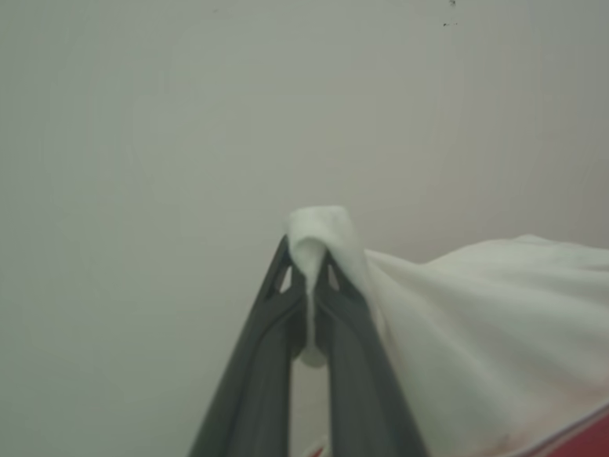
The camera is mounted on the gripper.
The plain pale wall at <139, 101> from the spot at <193, 377>, distance in inches?
roughly 9.4 inches

Which of the two, the spot at <169, 412> or the spot at <432, 31>, is further from the camera?
the spot at <169, 412>

Could you check which is nearer to the camera, the spot at <193, 377> or the plain pale wall at <139, 101>?
the plain pale wall at <139, 101>

distance camera the spot at <586, 198>
Give it in inches.
roughly 11.3 inches

distance from camera to the spot at <129, 342> in inches?
roughly 13.8 inches

Work out how far the spot at <129, 342> is from the spot at <212, 284>. Give it in inches.
roughly 3.8 inches

How far is the spot at <212, 284> from me, looking through this camera in inches?
roughly 13.0 inches

